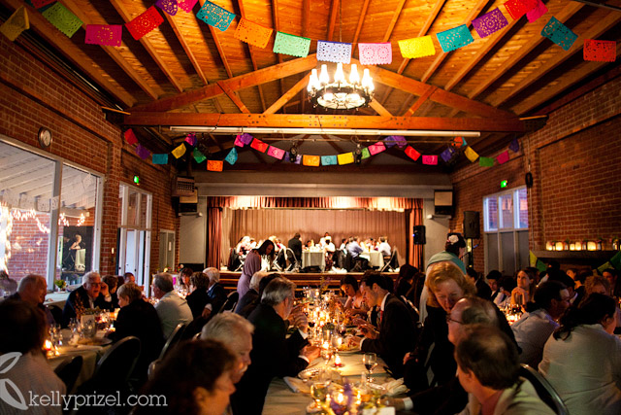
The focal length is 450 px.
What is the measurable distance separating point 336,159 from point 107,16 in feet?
18.9

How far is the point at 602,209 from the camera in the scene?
21.0 ft

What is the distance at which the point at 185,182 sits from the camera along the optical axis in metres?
12.2

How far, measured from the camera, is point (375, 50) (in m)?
5.89

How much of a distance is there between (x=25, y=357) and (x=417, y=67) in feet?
23.4

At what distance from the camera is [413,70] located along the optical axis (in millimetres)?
7781

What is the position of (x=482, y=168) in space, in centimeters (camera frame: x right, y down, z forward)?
(411, -93, 1080)

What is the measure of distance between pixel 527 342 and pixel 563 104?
17.9 feet

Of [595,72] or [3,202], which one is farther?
[595,72]

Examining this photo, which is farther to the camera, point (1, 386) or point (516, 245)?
point (516, 245)

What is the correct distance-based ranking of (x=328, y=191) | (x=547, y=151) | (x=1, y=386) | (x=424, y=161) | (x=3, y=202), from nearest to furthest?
1. (x=1, y=386)
2. (x=3, y=202)
3. (x=547, y=151)
4. (x=424, y=161)
5. (x=328, y=191)

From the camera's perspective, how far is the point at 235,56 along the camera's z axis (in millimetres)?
7254

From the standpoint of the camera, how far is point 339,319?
4.36m

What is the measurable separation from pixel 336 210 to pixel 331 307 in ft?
35.5

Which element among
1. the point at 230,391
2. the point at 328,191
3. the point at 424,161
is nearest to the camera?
the point at 230,391

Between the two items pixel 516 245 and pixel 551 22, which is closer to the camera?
pixel 551 22

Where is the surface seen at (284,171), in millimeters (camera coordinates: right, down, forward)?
(-740, -1033, 13023)

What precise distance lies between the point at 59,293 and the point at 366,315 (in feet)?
14.5

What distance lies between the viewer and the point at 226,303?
5.54 m

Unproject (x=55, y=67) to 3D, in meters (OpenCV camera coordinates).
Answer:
(-3.22, -1.77, 5.72)

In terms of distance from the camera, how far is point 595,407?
238 cm

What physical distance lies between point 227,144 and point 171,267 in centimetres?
368

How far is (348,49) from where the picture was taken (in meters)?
5.89
